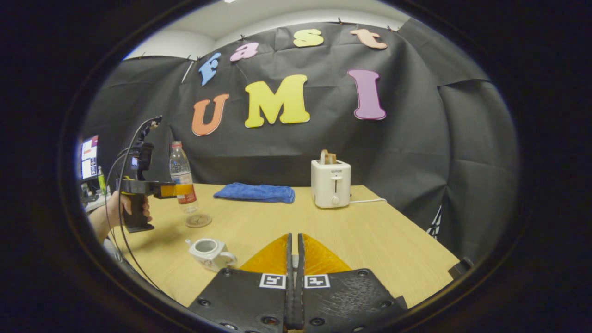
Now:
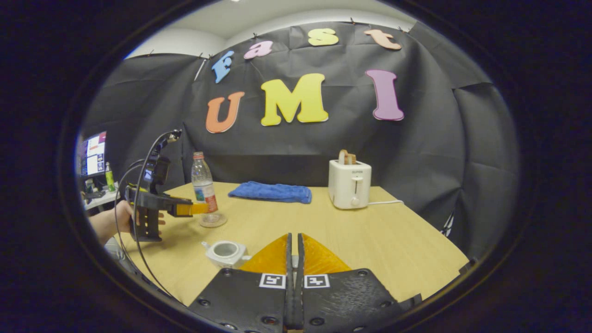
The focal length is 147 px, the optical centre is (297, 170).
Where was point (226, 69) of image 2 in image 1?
[213, 71]
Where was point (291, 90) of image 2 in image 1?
[274, 92]
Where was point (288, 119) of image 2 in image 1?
[271, 120]
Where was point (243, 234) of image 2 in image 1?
[226, 233]
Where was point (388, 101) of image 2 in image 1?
[370, 100]
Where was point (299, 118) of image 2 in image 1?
[282, 119]
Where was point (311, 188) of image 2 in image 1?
[294, 188]
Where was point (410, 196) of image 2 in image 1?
[393, 194]
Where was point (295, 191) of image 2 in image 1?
[278, 191]
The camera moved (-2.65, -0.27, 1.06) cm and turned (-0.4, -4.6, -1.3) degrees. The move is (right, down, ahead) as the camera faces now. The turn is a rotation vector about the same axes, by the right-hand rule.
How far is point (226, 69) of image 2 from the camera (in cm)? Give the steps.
In image 1: (213, 71)
Lens distortion: too large to triangulate
Depth by eye ≈ 78.2 cm
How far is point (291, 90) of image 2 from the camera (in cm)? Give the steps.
In image 1: (274, 92)
Lens distortion: too large to triangulate
Depth by eye ≈ 66.6 cm
